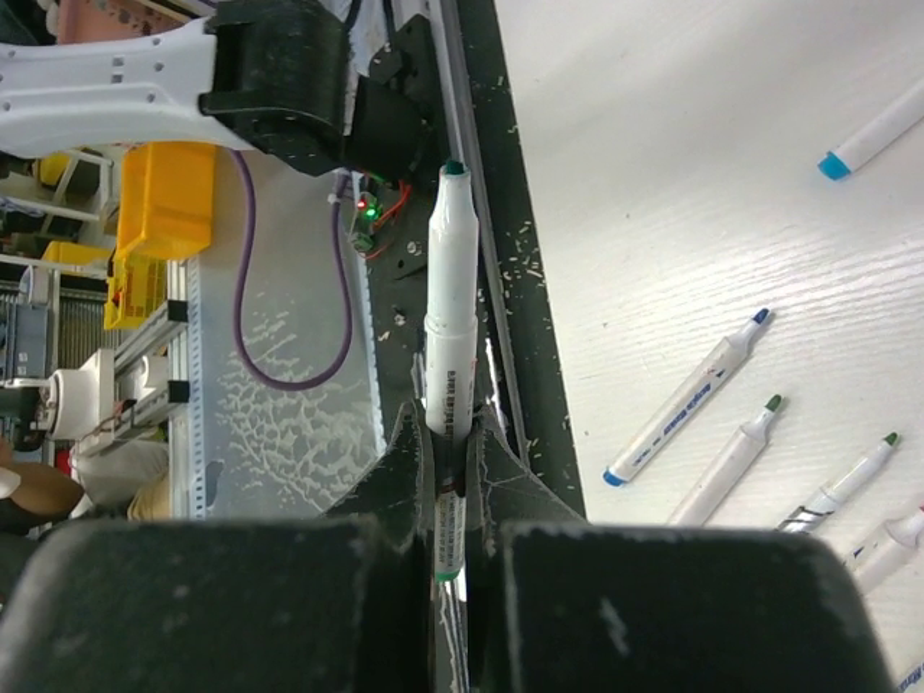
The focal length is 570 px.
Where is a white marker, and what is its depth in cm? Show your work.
Position in the image: (732, 350)
Endpoints: (612, 484), (768, 312)
Size in the image = sqrt((768 - 612)^2 + (484 - 312)^2) = 232 px
True size: about 10.9 cm
Distance from the camera = focal length * true size / size in the image = 570 * 10.9 / 232 = 26.8 cm
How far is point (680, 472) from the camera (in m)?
0.268
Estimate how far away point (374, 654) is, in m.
0.041
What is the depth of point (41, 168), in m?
3.861
